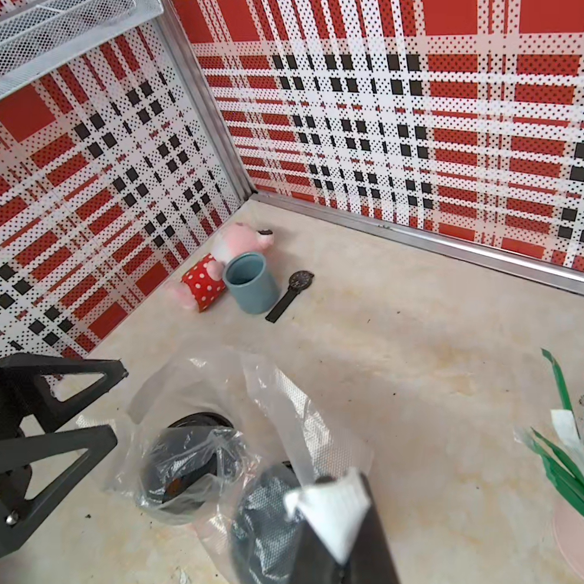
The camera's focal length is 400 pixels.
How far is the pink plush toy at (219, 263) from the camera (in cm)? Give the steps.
Physical span: about 17.7 cm
Edge pixels: (179, 304), (254, 229)
Apparent span = sqrt((254 - 179)^2 + (304 - 229)^2) = 106 px
Depth = focal length * physical span / apparent span = 400 * 17.7 / 106 = 66.8 cm
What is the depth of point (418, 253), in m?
0.69
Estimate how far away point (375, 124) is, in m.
0.66
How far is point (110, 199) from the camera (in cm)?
74.1
